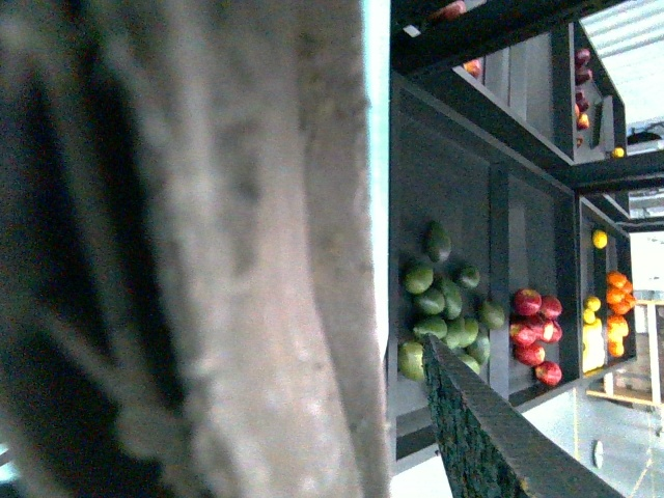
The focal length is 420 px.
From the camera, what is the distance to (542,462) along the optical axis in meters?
0.061

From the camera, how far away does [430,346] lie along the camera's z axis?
0.094 m

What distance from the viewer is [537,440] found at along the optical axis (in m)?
0.065

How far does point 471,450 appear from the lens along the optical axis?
7.2 centimetres

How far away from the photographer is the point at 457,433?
78mm

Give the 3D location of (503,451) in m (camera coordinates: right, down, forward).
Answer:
(0.027, 0.031, 0.063)

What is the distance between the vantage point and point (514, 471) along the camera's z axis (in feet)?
0.195

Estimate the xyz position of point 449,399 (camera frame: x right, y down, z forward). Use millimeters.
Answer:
(23, 29, 81)

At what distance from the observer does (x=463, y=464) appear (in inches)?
2.97

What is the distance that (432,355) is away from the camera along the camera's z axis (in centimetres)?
9.1

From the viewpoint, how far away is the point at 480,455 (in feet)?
0.227

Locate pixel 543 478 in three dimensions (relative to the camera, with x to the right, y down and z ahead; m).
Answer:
(0.030, 0.032, 0.058)
